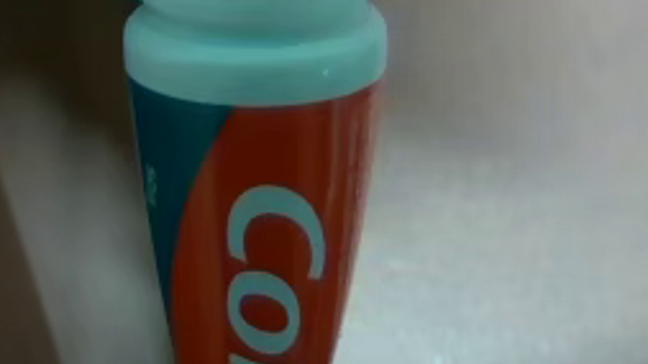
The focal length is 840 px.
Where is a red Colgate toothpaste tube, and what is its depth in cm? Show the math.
Pixel: (257, 26)
Endpoints: (144, 175), (367, 175)
Size in pixels = 367 - 144 = 223 px
Real size ≈ 1.8 cm
Depth = focal length × real size / size in pixels = 840 × 1.8 / 223 = 6.8 cm
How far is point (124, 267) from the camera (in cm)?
15.3
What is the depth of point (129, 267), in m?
0.153
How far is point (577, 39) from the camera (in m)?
0.154
